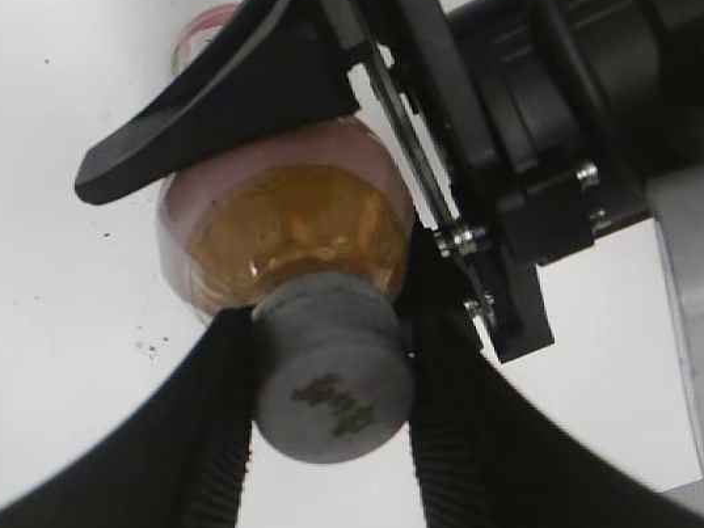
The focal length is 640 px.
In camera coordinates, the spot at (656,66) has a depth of 0.121 m.
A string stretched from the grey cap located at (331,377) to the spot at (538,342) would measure 0.110 m.
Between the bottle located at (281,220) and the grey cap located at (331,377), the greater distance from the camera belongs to the bottle.
